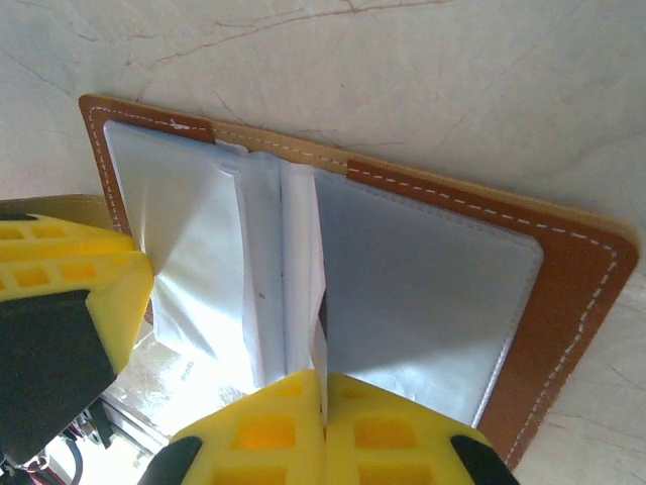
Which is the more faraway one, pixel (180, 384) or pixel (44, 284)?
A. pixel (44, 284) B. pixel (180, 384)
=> B
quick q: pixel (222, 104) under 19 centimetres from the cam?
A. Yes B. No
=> A
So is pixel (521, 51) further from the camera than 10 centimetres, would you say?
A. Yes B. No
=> B
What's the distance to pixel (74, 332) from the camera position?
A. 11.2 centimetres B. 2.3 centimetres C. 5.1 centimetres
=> A
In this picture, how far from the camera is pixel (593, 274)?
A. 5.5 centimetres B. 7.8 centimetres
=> B
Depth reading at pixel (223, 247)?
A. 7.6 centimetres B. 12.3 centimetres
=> B
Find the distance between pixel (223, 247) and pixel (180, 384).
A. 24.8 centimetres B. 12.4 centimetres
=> B
